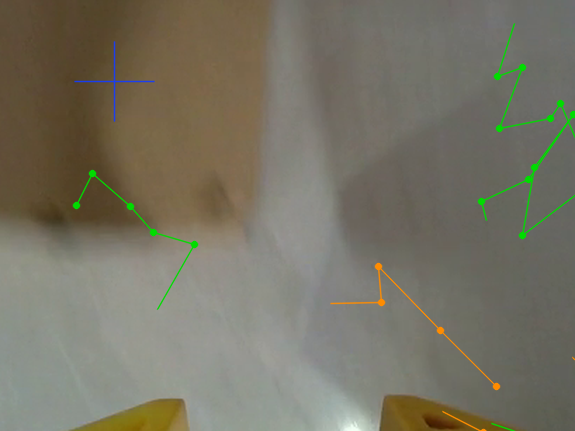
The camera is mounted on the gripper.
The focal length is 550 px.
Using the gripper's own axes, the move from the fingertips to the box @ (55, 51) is 2 inches to the left, 2 inches up and 3 inches forward.
